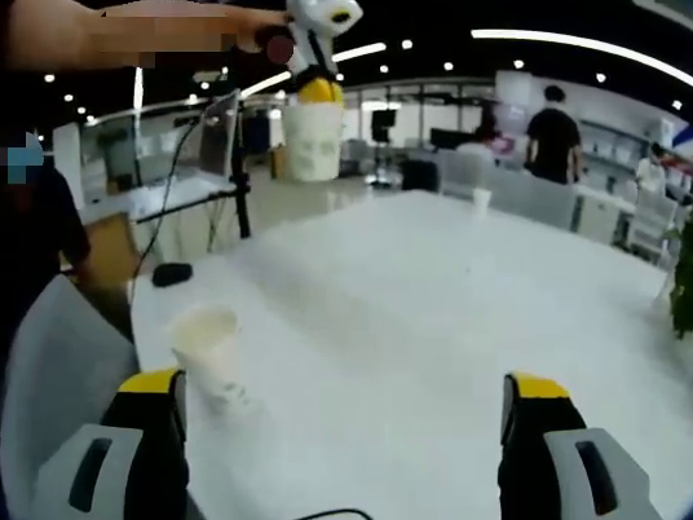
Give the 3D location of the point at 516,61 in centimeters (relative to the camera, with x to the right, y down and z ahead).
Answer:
(326.2, -373.8, 337.7)

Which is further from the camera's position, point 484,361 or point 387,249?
point 387,249

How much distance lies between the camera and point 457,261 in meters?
0.587

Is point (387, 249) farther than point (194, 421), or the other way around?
point (387, 249)

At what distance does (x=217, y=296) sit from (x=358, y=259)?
0.308 m

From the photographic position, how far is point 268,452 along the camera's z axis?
21.2 cm

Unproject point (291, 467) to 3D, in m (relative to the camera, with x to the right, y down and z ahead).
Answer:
(-0.050, 0.195, 0.198)

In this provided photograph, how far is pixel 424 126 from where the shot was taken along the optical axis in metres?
5.438

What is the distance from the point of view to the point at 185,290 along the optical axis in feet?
1.574

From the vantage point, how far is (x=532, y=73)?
10.964 feet

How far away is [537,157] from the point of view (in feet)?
6.639

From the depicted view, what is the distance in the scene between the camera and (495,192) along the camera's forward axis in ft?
3.420

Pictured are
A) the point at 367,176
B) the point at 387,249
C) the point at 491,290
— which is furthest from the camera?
the point at 367,176

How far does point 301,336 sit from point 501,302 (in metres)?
0.350

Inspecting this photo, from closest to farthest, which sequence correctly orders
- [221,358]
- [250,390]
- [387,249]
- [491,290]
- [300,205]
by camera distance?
[221,358]
[250,390]
[491,290]
[387,249]
[300,205]

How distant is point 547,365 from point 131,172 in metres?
6.234

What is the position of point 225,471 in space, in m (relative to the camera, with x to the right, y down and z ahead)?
(-0.113, 0.203, 0.183)

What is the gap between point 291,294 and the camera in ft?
1.562

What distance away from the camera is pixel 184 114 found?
14.964ft

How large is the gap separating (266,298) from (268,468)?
307 millimetres

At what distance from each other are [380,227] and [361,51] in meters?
4.548

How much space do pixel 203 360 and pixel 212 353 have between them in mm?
14
